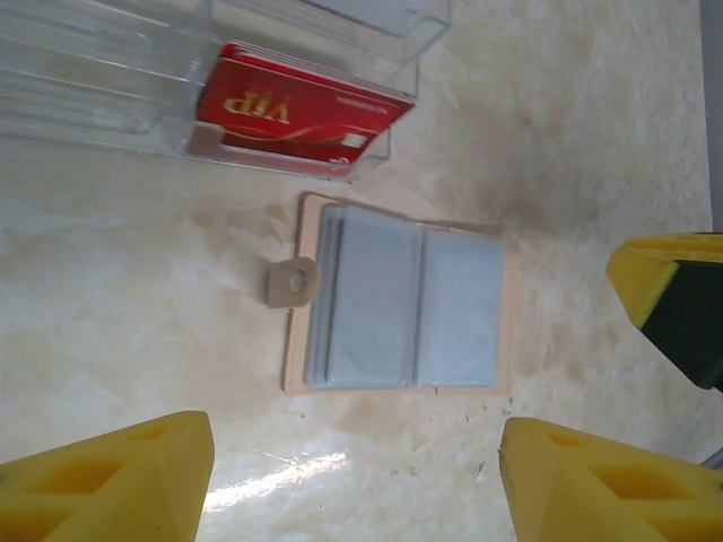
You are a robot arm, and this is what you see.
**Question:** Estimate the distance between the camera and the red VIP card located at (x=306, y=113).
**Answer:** 19.5 centimetres.

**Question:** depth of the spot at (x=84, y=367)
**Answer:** 17.7 centimetres.

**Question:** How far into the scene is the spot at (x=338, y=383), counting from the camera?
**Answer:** 23.1 centimetres.

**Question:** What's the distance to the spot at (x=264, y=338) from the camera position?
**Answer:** 22.0 centimetres.

